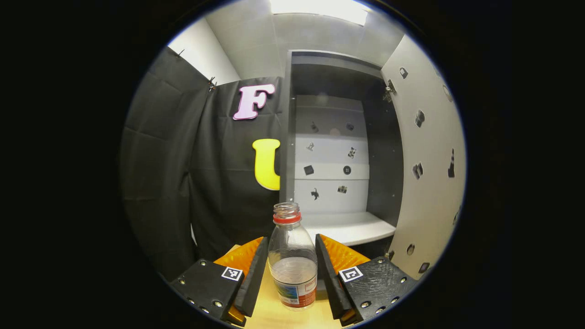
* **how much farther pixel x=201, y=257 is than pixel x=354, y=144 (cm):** 17
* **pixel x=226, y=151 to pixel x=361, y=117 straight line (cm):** 77
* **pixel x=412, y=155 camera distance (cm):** 28
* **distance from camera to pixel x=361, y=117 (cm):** 60
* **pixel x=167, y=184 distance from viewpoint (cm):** 66
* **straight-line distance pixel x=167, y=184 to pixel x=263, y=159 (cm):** 66
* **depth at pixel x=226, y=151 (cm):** 82
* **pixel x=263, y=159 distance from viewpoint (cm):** 76
